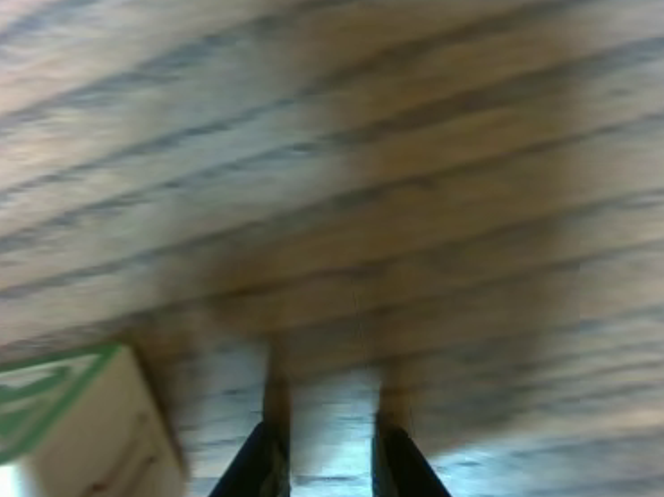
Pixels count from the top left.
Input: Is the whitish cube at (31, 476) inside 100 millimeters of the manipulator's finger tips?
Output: yes
